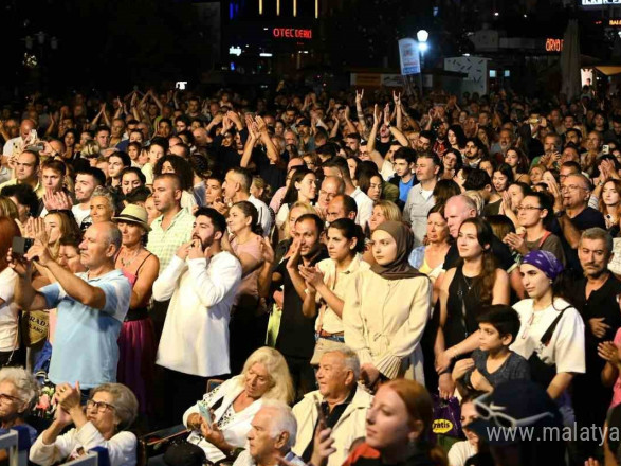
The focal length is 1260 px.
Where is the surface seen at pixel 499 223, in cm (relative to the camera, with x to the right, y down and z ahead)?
(136, -6, 904)

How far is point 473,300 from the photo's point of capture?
7849 mm

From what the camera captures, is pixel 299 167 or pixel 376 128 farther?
pixel 376 128

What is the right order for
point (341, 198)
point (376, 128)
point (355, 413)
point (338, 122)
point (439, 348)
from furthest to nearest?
1. point (338, 122)
2. point (376, 128)
3. point (341, 198)
4. point (439, 348)
5. point (355, 413)

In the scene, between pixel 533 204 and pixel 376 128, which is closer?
pixel 533 204

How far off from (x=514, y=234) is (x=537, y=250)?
0.86 metres

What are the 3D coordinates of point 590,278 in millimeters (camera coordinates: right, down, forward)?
(1770, 284, 7936)

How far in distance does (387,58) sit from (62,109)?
152ft

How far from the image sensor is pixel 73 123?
2185cm

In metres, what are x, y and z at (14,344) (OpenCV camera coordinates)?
(-1.88, 0.71, 7.97)

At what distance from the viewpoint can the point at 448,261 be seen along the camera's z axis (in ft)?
28.9

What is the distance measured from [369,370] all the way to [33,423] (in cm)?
189

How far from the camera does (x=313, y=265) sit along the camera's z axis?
841cm

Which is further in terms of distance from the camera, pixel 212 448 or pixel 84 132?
pixel 84 132

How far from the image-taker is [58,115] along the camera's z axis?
74.7ft

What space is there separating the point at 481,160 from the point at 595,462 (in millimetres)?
8545

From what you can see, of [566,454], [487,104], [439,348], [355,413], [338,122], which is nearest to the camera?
[566,454]

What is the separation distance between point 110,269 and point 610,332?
3052 millimetres

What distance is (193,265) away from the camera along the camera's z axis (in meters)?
8.10

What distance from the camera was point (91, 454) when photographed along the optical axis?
5518 millimetres

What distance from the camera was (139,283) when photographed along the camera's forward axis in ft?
27.2

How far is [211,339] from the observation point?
27.2ft

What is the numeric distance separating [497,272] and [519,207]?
147 centimetres
